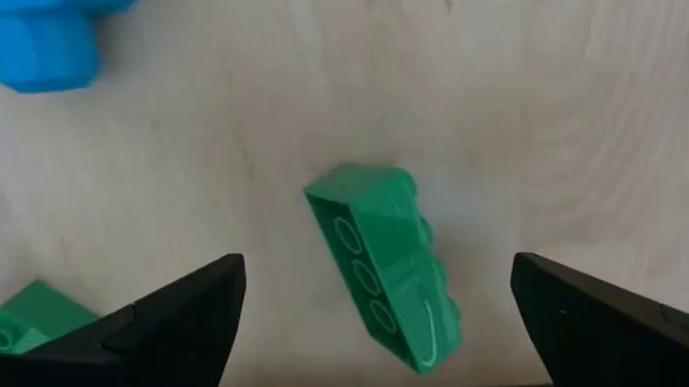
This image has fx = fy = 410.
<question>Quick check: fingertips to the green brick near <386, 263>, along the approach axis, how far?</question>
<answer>0.8 centimeters</answer>
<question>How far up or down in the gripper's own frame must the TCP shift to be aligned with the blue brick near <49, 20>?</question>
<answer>Up: 6.3 centimeters</answer>
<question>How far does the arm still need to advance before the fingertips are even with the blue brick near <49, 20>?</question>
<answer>1.6 centimeters</answer>
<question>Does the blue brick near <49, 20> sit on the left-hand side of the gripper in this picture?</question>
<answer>Yes</answer>
